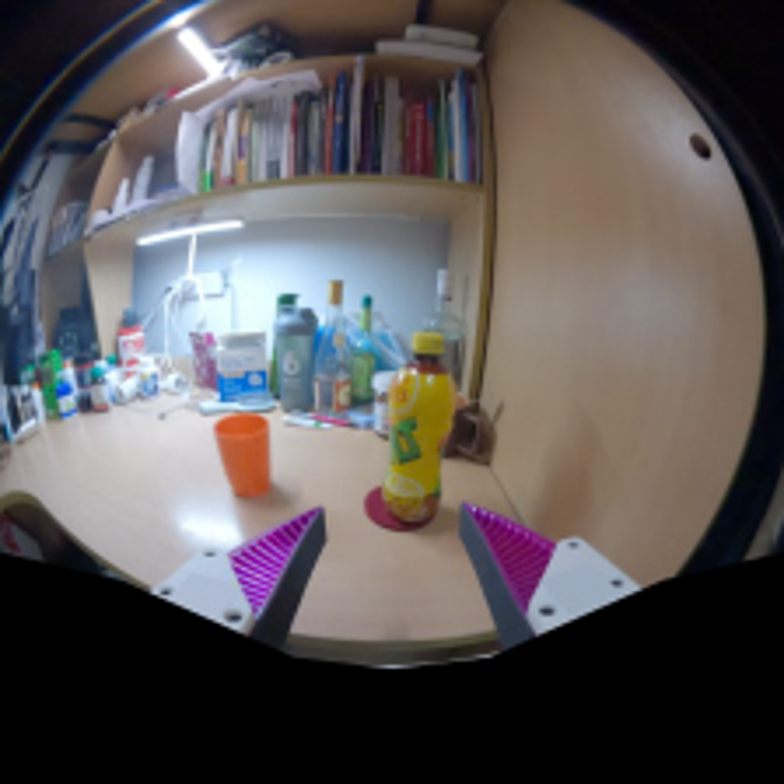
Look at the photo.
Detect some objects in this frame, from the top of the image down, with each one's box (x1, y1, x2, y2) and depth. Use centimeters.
- clear glass liquor bottle: [424, 270, 466, 388]; 57.9 cm
- clear glass liquor bottle: [315, 280, 350, 413]; 59.9 cm
- green glass bottle: [350, 298, 374, 406]; 65.3 cm
- yellow beverage bottle: [382, 332, 455, 525]; 28.5 cm
- white plastic jar: [371, 371, 396, 438]; 54.1 cm
- brown leather object: [444, 402, 494, 466]; 53.1 cm
- orange plastic cup: [214, 413, 270, 497]; 32.1 cm
- red round coaster: [364, 486, 430, 532]; 35.8 cm

